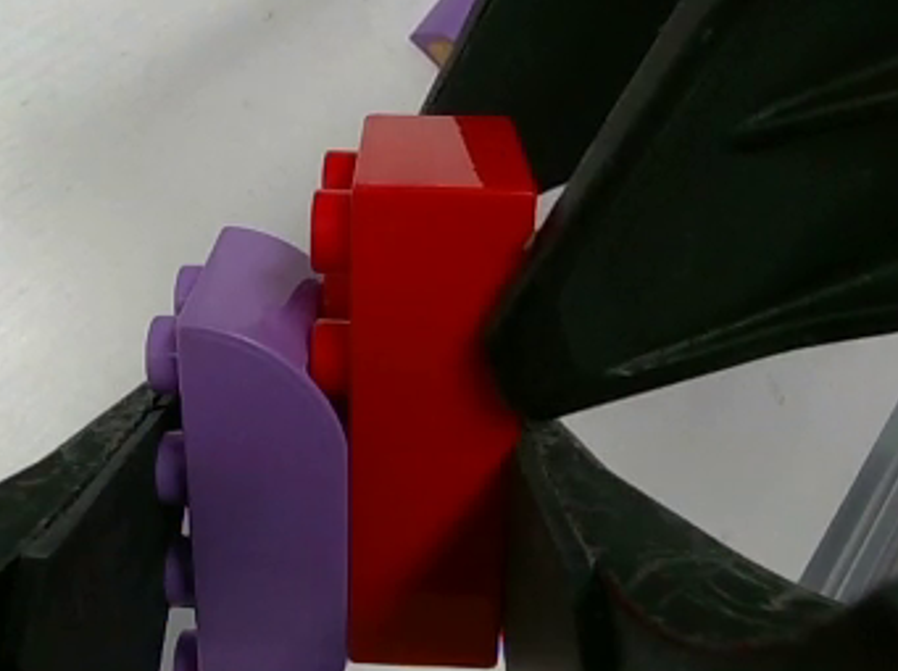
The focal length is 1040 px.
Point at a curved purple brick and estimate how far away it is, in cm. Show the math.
Location: (264, 435)
Edges: (187, 491), (345, 481)
Size in pixels = √((345 − 187)² + (491 − 481)²) = 158 px
True size ≈ 1.9 cm
Depth = focal length × true size / size in pixels = 1040 × 1.9 / 158 = 12.5 cm
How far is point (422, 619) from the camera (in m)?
0.130
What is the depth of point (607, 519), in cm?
9.4
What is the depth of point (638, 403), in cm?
38.9
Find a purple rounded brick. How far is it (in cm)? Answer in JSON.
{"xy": [164, 335], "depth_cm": 12.4}
